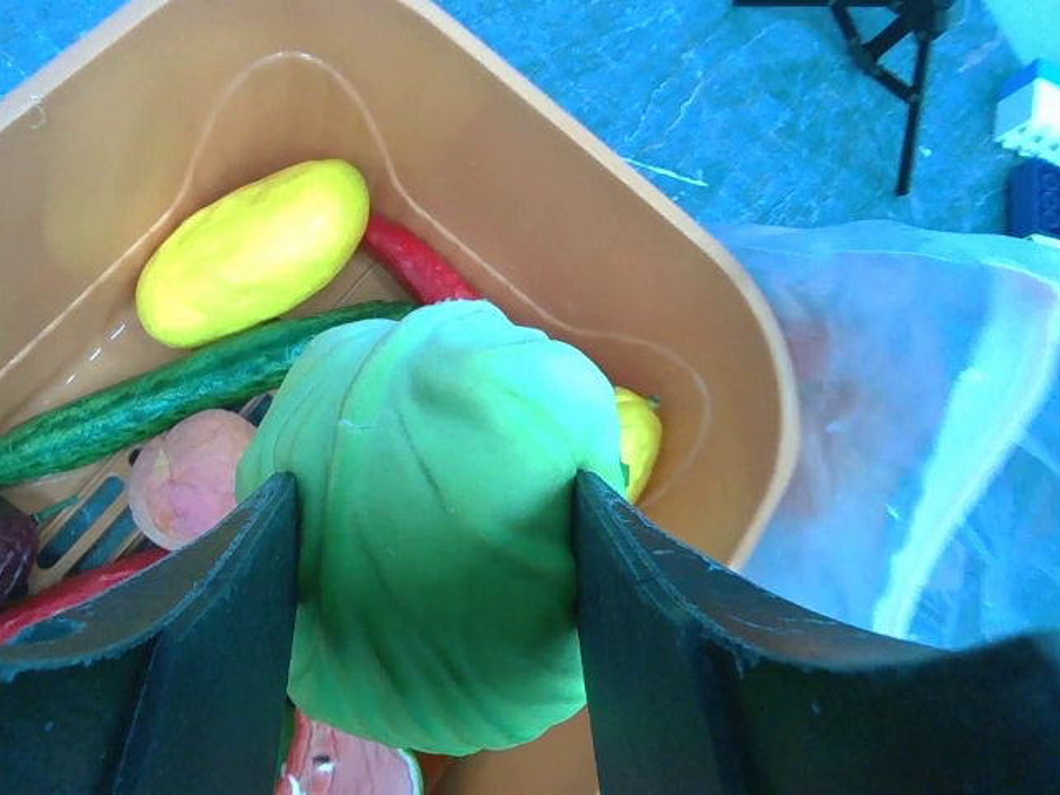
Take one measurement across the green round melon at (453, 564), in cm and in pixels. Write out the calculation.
Physical size ≈ 8.7 cm
Opposite edges: (397, 321), (496, 750)
Size in the image = √((496 - 397)² + (750 - 321)²) = 440 px
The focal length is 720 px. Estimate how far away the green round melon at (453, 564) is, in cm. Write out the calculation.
Depth = focal length × physical size / size in the image = 720 × 8.7 / 440 = 14.2 cm
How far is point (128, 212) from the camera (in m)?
0.30
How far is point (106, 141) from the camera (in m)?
0.25
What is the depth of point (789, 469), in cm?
24.7
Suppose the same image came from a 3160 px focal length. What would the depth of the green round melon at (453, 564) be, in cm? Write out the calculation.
Depth = focal length × physical size / size in the image = 3160 × 8.7 / 440 = 62.5 cm
